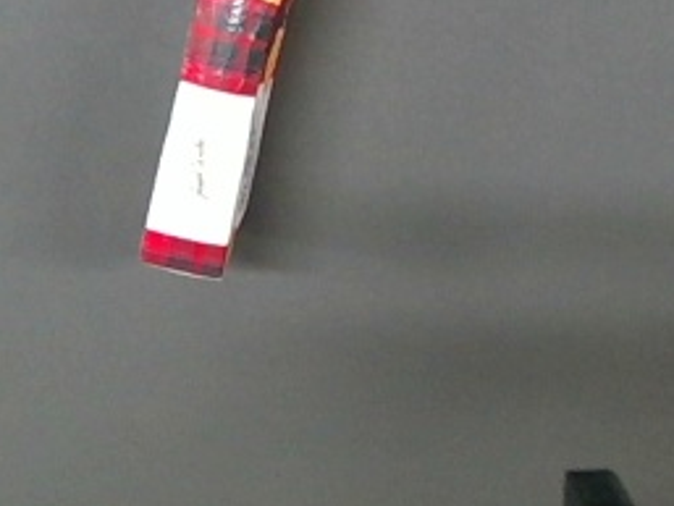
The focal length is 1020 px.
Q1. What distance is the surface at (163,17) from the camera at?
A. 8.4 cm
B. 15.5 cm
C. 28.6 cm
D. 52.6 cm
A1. D

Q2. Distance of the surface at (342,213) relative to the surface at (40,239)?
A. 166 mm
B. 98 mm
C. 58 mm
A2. A

